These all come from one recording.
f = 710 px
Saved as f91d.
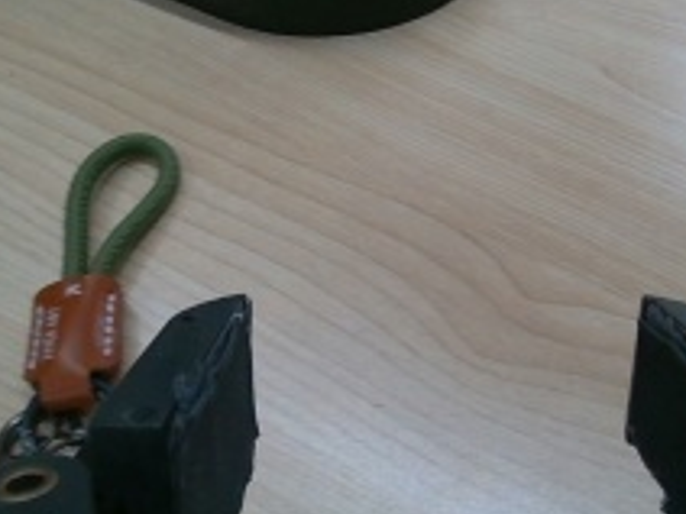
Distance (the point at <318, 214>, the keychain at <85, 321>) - 7.9 cm.
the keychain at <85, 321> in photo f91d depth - 19.9 cm.
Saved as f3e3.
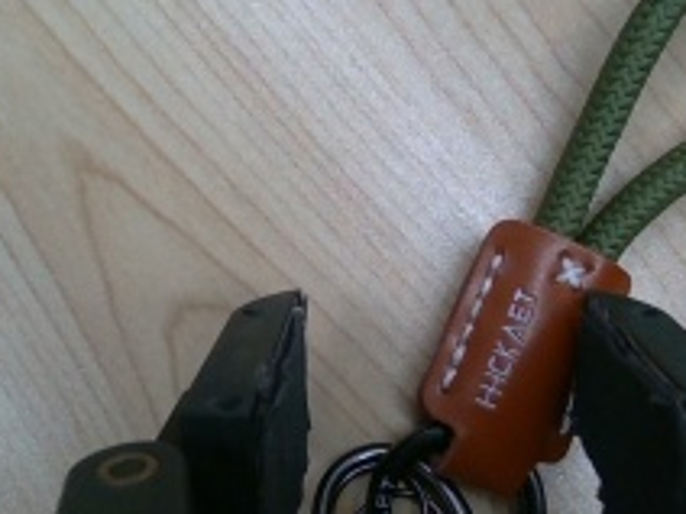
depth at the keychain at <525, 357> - 9.7 cm.
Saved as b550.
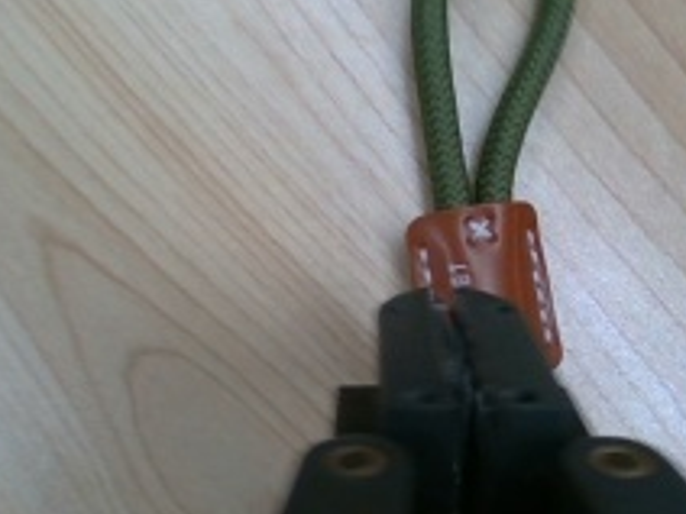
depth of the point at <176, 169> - 14.2 cm.
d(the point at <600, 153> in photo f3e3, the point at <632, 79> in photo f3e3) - 1.2 cm.
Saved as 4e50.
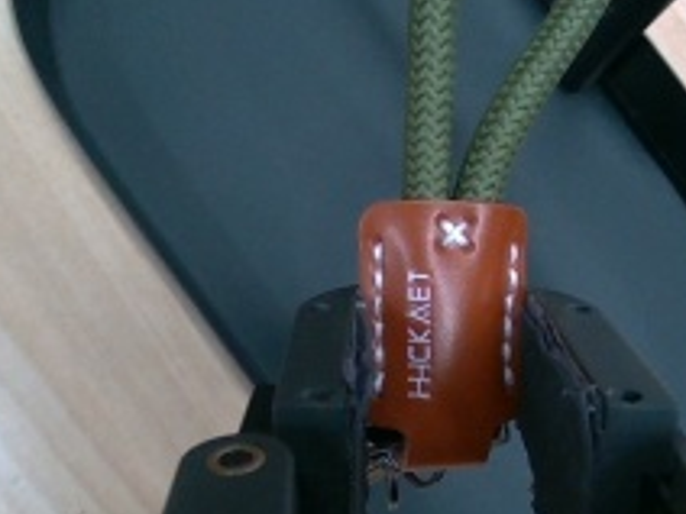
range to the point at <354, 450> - 7.8 cm.
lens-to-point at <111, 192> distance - 22.9 cm.
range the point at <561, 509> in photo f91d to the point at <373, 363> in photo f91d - 6.4 cm.
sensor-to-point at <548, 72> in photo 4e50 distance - 10.6 cm.
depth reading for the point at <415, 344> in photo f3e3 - 11.4 cm.
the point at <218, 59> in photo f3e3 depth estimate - 12.2 cm.
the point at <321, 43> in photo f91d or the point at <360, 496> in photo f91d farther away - The point at <321, 43> in photo f91d.
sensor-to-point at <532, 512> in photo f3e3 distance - 10.7 cm.
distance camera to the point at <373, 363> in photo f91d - 20.0 cm.
